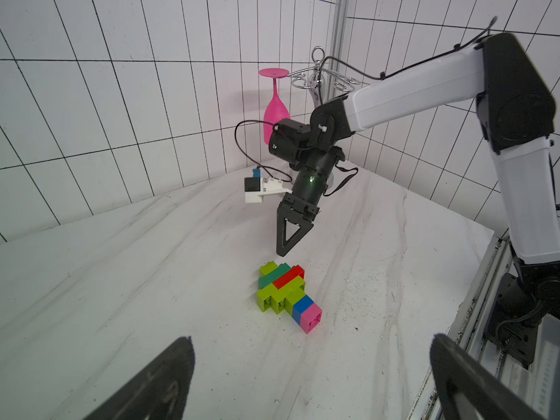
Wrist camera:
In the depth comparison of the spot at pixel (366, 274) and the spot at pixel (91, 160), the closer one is the spot at pixel (366, 274).
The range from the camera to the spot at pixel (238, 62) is 0.662 metres.
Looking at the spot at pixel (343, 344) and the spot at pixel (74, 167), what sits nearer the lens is the spot at pixel (343, 344).
